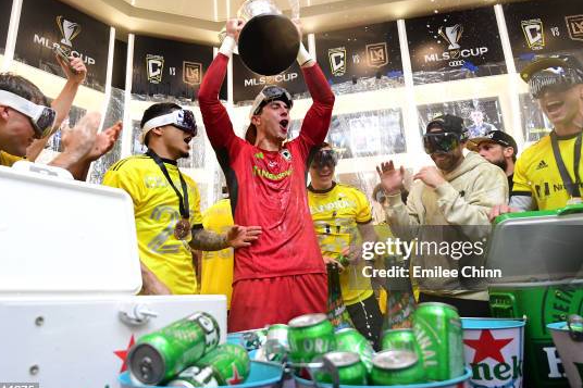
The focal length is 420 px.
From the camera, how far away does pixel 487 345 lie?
727mm

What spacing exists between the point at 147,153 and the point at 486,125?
5.33 feet

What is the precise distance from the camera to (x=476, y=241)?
1749 mm

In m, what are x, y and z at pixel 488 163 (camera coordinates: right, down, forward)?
(0.92, -0.14, 1.97)

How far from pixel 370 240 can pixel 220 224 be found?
2.53 ft

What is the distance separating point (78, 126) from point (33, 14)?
1.03m

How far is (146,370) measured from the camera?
443mm

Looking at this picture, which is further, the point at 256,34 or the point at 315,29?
the point at 315,29

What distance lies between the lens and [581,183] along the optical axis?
1768 millimetres

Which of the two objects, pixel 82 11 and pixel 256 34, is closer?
pixel 256 34

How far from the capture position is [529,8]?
220 centimetres

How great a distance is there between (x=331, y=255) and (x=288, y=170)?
56cm

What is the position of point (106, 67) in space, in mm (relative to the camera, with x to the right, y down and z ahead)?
(-1028, -700, 2332)

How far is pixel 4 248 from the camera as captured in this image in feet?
2.15

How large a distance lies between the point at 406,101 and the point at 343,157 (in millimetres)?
443

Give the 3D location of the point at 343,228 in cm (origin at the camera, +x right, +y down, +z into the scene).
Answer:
(25, 17, 204)

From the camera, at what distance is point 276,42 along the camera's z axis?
1396 millimetres

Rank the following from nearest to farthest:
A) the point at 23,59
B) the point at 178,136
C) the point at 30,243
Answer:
the point at 30,243 < the point at 178,136 < the point at 23,59

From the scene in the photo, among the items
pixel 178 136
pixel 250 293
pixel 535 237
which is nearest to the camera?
pixel 535 237

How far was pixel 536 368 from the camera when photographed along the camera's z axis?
0.85 metres

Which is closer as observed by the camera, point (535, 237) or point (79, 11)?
point (535, 237)

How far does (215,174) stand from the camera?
2328 millimetres

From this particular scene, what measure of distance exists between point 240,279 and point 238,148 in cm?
48
